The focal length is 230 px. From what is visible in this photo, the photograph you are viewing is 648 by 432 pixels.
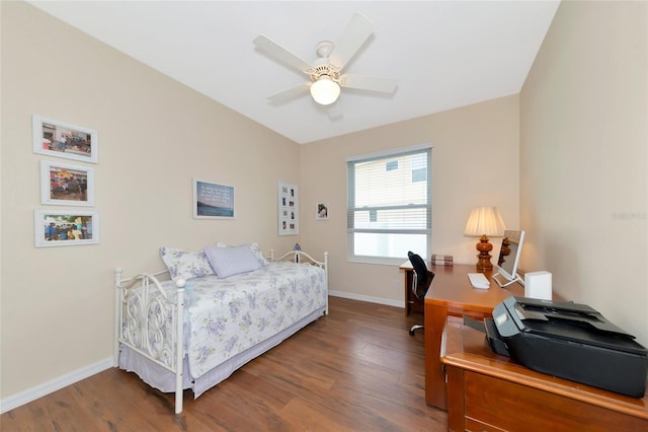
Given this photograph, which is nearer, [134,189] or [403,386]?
[403,386]

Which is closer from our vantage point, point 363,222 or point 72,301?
point 72,301

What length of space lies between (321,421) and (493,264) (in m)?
2.50

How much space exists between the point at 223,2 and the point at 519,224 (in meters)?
3.37

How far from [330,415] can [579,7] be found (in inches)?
112

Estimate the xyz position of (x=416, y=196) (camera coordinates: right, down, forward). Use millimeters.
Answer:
(1294, -276, 3219)

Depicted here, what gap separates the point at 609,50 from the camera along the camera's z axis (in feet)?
3.48

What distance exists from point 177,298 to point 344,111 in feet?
8.94

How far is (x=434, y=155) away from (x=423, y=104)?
2.13ft

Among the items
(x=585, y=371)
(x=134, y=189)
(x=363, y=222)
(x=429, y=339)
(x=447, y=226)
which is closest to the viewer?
(x=585, y=371)

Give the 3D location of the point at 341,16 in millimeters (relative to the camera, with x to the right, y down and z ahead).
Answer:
(126, -1414, 1638)

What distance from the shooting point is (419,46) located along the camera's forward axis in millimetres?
1918

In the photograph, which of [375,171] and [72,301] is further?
[375,171]

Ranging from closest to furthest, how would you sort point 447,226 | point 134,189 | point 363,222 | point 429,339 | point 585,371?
point 585,371
point 429,339
point 134,189
point 447,226
point 363,222

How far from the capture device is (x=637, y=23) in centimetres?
90

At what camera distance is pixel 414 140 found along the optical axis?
3178mm

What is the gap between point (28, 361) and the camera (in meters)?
1.55

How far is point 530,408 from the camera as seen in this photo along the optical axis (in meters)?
0.73

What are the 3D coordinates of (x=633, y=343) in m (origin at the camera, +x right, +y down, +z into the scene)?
(0.89, 0.37, 0.66)

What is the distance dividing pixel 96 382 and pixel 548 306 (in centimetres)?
285

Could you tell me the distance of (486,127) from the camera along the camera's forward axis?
2.76 metres

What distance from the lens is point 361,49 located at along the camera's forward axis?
194cm

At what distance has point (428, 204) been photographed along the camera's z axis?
123 inches
